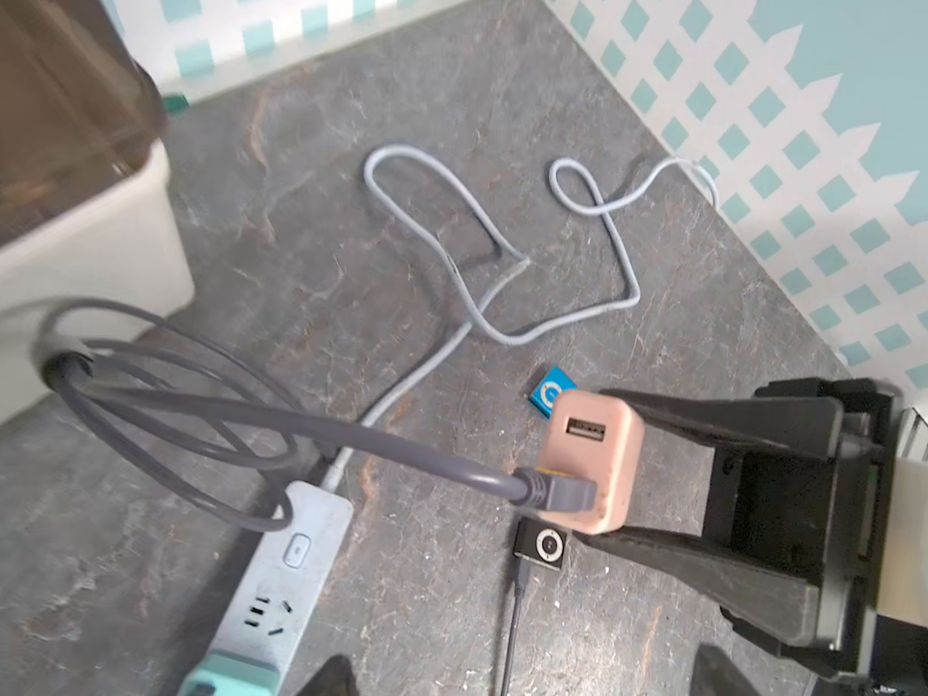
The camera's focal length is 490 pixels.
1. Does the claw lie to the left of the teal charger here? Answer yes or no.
No.
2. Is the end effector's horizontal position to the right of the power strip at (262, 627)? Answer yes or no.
Yes.
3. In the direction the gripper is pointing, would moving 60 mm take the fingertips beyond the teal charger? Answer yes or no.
No.
